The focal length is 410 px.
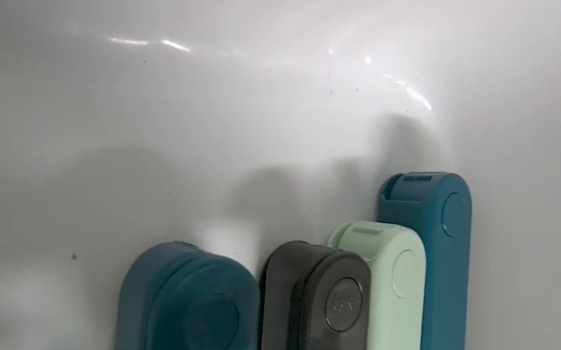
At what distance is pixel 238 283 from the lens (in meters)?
0.098

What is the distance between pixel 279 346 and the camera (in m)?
0.114

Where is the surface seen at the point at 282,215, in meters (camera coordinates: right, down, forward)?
(0.000, 0.013, 0.138)

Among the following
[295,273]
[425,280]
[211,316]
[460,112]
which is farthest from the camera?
[460,112]

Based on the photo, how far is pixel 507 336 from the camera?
0.540 ft

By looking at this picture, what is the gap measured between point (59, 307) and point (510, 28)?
161 mm

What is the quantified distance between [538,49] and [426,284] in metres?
0.083

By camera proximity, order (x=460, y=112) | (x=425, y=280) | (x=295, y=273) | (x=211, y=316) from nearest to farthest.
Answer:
1. (x=211, y=316)
2. (x=295, y=273)
3. (x=425, y=280)
4. (x=460, y=112)

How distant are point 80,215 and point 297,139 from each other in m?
0.072

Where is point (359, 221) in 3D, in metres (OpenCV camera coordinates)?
(0.030, 0.017, 0.155)

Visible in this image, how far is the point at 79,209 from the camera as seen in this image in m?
0.098

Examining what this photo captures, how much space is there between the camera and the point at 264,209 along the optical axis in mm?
133

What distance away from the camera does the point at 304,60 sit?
0.452 feet

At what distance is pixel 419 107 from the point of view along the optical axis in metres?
0.179

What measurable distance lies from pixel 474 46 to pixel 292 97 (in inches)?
2.86

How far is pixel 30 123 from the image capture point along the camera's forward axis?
0.092 metres

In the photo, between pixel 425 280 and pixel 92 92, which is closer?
pixel 92 92

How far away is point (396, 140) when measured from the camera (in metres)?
0.173

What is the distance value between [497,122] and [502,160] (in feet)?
0.046

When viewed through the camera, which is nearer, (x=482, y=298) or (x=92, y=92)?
(x=92, y=92)

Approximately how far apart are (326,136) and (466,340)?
10.8cm

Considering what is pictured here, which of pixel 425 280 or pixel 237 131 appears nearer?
pixel 237 131

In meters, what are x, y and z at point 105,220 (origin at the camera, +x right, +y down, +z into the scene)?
(-0.045, 0.011, 0.102)
